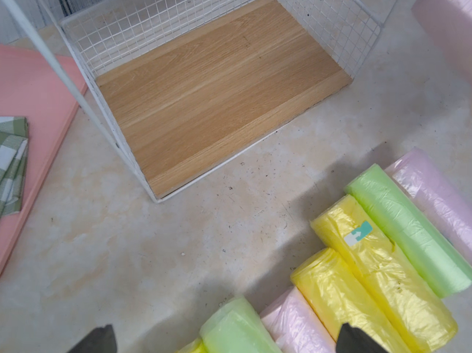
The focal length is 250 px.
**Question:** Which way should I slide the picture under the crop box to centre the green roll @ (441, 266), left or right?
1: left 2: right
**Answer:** 1

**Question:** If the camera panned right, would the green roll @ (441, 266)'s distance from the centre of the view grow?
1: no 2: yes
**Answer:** 1

